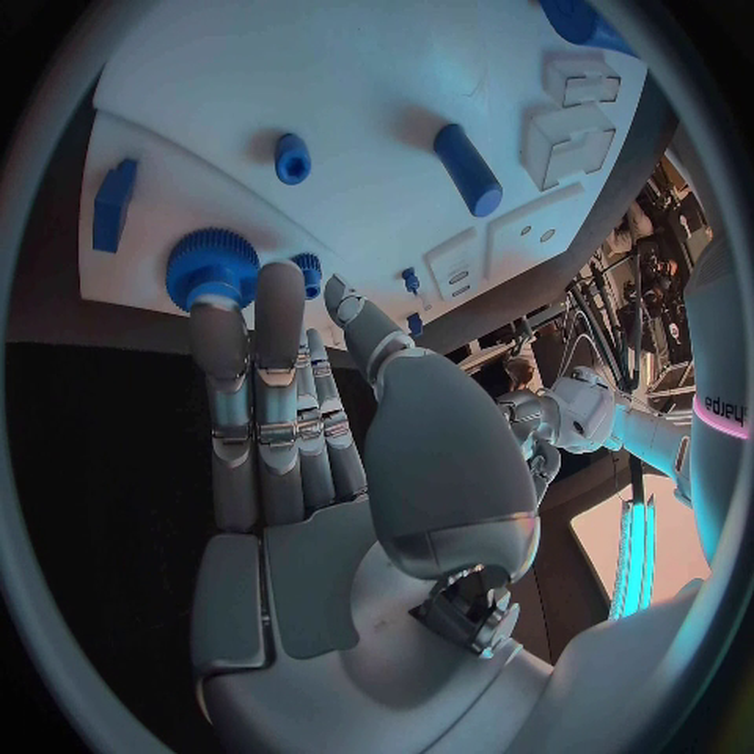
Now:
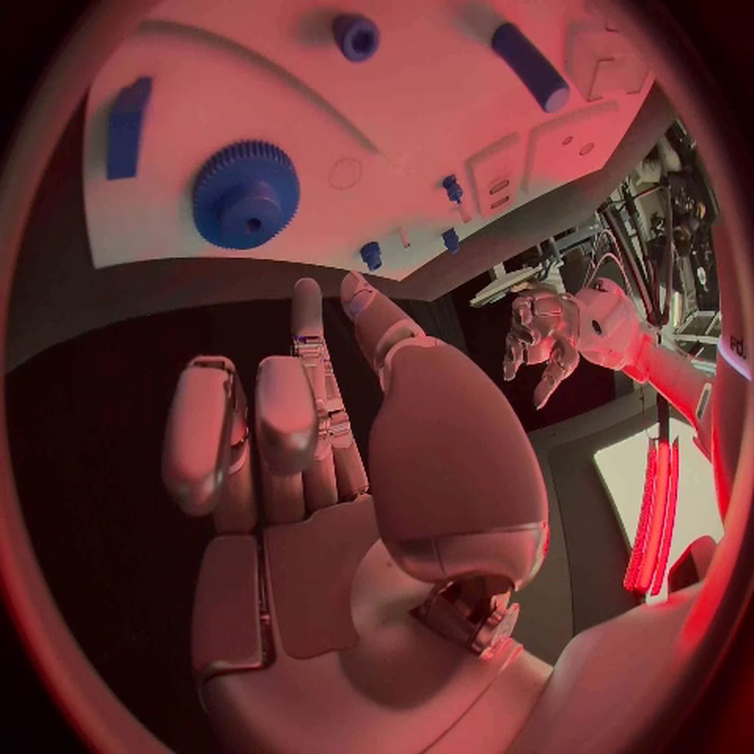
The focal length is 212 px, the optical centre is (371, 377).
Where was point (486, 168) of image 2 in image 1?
[443, 261]
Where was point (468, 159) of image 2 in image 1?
[425, 253]
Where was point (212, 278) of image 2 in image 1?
[185, 334]
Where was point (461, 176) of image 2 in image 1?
[418, 269]
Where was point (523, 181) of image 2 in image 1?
[484, 270]
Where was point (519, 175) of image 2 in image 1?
[479, 265]
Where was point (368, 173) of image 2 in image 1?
[325, 265]
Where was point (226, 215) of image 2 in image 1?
[193, 294]
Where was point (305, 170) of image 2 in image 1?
[266, 259]
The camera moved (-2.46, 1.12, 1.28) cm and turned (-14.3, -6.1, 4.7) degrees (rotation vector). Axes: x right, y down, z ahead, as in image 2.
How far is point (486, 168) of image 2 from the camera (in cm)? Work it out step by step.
Match in image 1: (443, 261)
Lens distortion: too large to triangulate
Estimated depth ≈ 13.6 cm
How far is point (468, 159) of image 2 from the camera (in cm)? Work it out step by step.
Match in image 1: (425, 253)
Lens distortion: too large to triangulate
Estimated depth ≈ 13.0 cm
